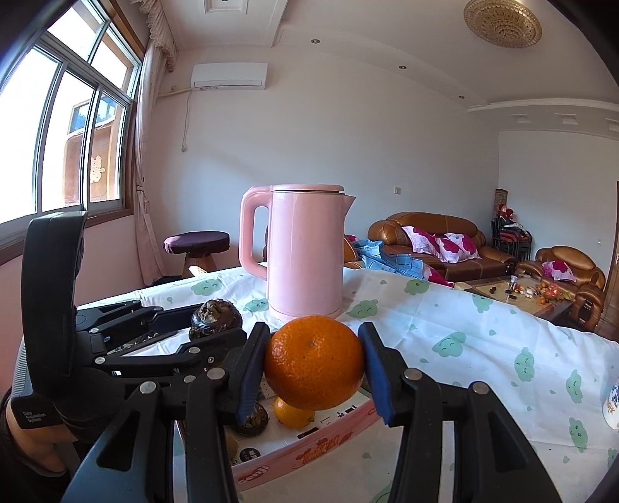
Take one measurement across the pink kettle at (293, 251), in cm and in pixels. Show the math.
Actual size: about 18.6 cm
Opposite edges: (239, 249), (342, 254)
Size in pixels = sqrt((342 - 239)^2 + (254 - 249)^2) = 103 px
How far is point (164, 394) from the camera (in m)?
0.06
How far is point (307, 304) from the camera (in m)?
0.39
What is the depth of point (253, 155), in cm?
222.1
